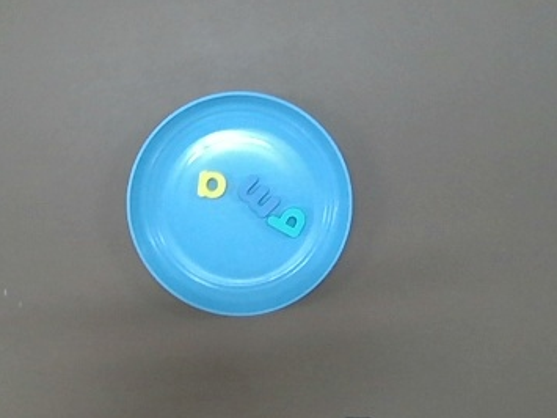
Guess how far the blue plate at (x=239, y=195) is from the lens.
Answer: 0.55 m.
Before I do anything, I need to know how wide the blue plate at (x=239, y=195) is.
Answer: 0.20 m.
